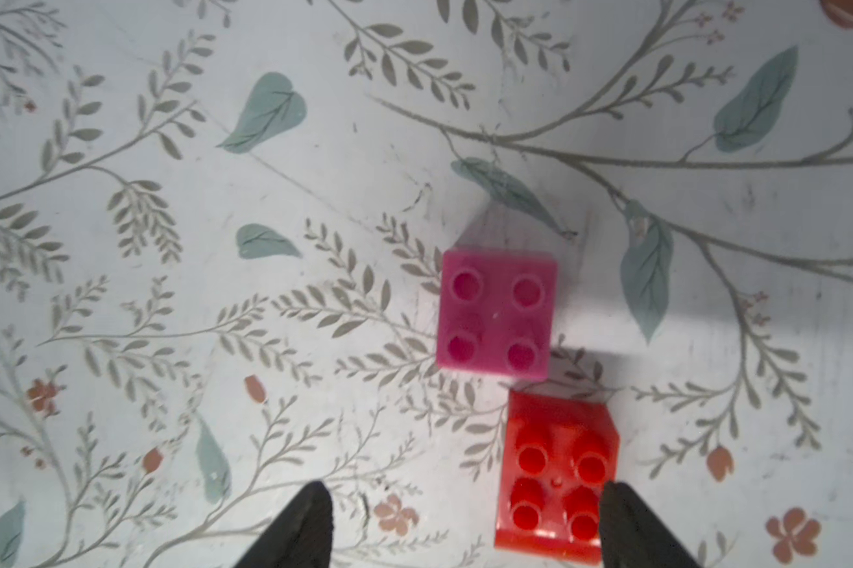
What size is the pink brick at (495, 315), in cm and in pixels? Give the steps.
Actual size ≈ 3.2 cm
Endpoints: (491, 374), (501, 251)
Size in pixels = √((501 - 491)² + (374 - 251)²) = 123 px
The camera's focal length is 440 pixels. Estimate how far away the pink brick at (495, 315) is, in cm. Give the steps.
Distance from the camera = focal length × actual size / size in pixels = 440 × 3.2 / 123 = 11.4 cm
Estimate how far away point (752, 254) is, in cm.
12.9
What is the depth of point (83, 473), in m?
0.165
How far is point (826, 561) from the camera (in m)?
0.137
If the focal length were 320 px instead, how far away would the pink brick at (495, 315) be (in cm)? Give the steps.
Distance from the camera = focal length × actual size / size in pixels = 320 × 3.2 / 123 = 8.3 cm
